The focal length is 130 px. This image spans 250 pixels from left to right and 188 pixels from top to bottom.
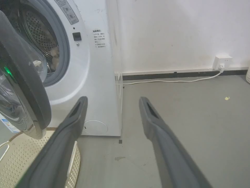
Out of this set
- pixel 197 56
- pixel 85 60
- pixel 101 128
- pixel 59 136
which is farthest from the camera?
pixel 197 56

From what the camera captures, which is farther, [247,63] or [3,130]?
[247,63]

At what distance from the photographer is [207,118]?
71.4 centimetres

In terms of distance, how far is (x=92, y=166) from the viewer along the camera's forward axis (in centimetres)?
53.3

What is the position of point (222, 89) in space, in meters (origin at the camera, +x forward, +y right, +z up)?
(0.900, 0.641, 0.032)

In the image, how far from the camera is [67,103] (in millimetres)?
484

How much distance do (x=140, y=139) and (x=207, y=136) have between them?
1.017 ft

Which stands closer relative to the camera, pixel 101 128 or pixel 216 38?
pixel 101 128

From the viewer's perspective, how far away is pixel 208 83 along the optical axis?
37.60 inches

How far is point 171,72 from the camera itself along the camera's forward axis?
99.8cm

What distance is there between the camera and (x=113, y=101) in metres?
0.474

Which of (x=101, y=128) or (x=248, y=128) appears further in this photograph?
(x=248, y=128)

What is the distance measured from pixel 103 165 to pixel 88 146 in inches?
4.64

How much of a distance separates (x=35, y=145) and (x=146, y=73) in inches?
33.11

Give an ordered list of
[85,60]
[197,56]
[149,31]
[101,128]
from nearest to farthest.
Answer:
[85,60] → [101,128] → [149,31] → [197,56]

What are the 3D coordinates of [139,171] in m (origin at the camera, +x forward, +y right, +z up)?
(0.519, 0.058, -0.311)

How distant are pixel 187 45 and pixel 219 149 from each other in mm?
642

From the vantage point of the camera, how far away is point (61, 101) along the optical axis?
48.4 cm

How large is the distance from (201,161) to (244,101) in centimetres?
52.6

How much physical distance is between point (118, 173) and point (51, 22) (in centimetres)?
58.1

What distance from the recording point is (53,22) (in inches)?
12.83

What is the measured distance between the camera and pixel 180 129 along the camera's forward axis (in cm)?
67.1

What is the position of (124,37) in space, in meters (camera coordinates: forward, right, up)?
(0.858, -0.006, 0.380)
